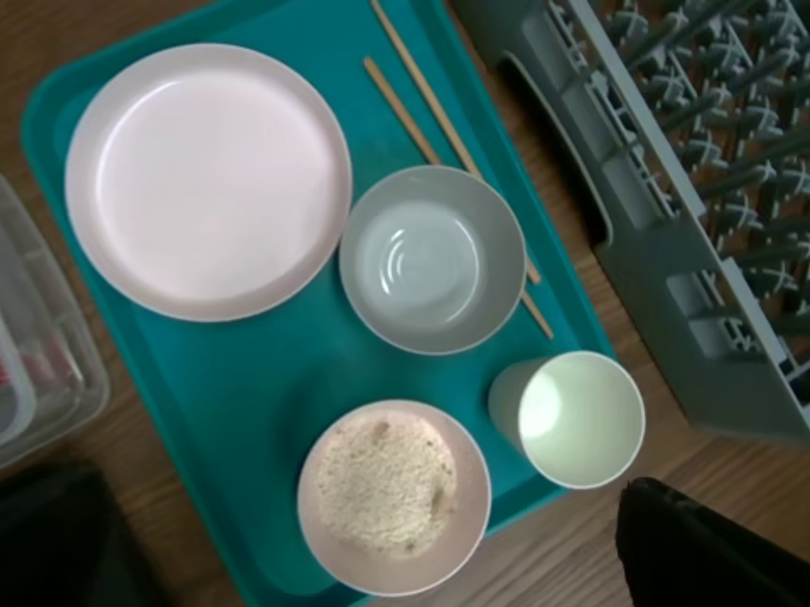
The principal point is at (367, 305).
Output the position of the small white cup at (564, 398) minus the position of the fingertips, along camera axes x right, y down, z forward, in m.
(0.130, 0.028, 0.263)
